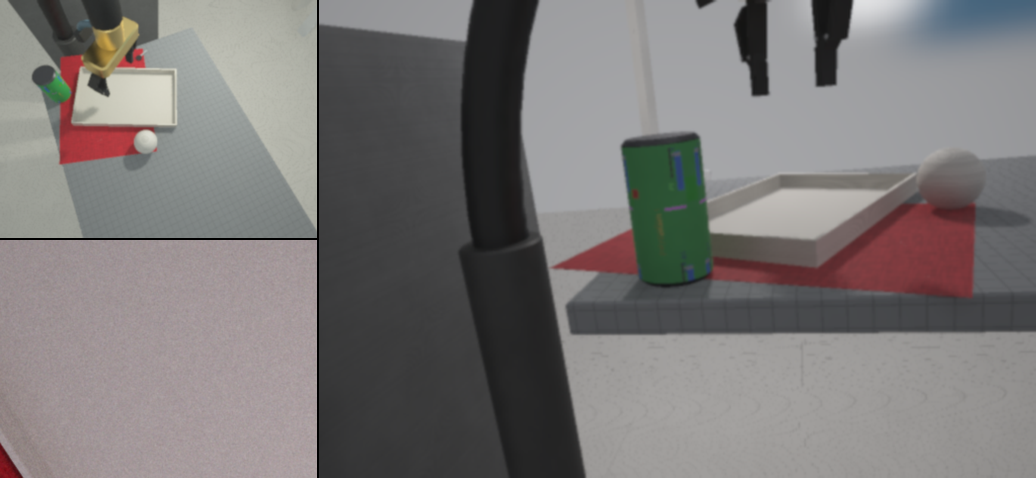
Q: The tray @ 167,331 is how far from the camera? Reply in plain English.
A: From where the picture was taken, the tray @ 167,331 is about 246 mm away.
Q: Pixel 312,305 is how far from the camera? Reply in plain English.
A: From where the picture was taken, pixel 312,305 is about 238 mm away.
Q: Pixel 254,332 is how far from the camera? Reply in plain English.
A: From where the picture was taken, pixel 254,332 is about 244 mm away.
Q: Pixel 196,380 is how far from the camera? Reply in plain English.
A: From where the picture was taken, pixel 196,380 is about 255 mm away.
